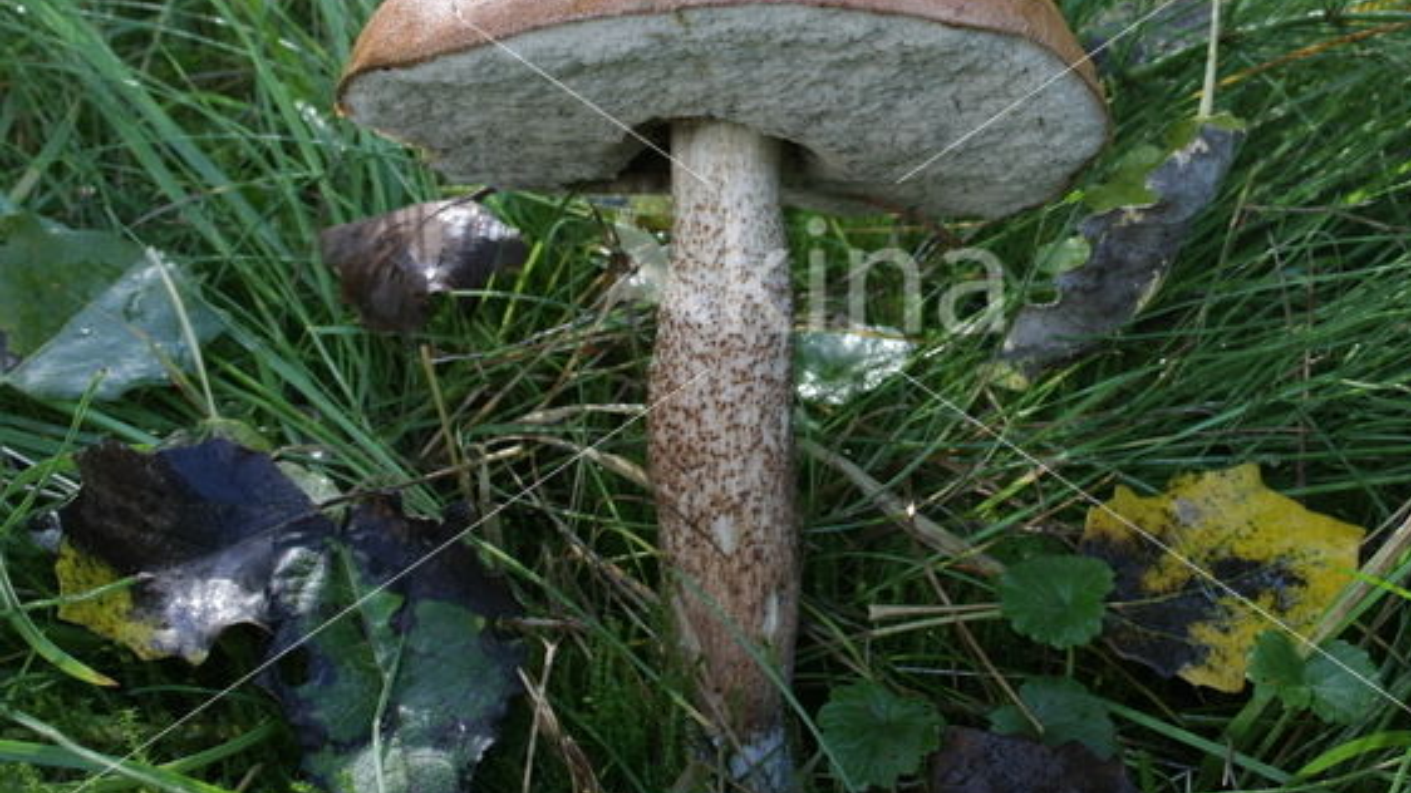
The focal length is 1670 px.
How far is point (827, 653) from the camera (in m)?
0.355
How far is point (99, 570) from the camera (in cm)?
32.4
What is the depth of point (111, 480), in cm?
32.7
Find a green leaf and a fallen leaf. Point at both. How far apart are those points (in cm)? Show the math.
Green leaf: pixel (1316, 678), depth ≈ 30.8 cm
Fallen leaf: pixel (1216, 570), depth ≈ 33.9 cm
Offset across the image ≈ 1.8 cm
Depth offset = 33.9 − 30.8 = 3.1 cm
Distance = √(offset across the image² + depth offset²) = √(1.8² + 3.1²) = 3.6 cm
